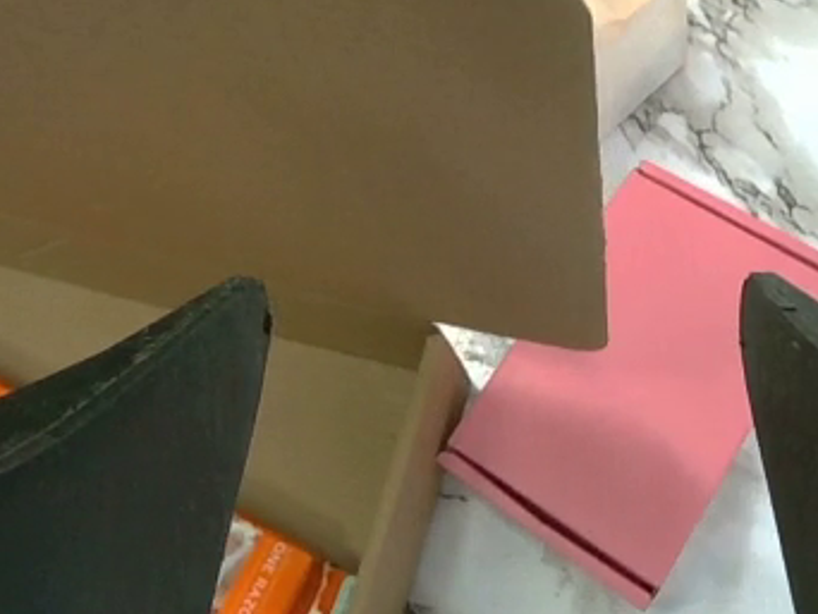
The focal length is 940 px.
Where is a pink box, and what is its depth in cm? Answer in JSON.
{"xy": [603, 450], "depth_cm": 30.1}
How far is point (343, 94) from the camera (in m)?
0.180
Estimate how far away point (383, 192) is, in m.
0.214
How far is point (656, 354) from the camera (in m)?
0.313
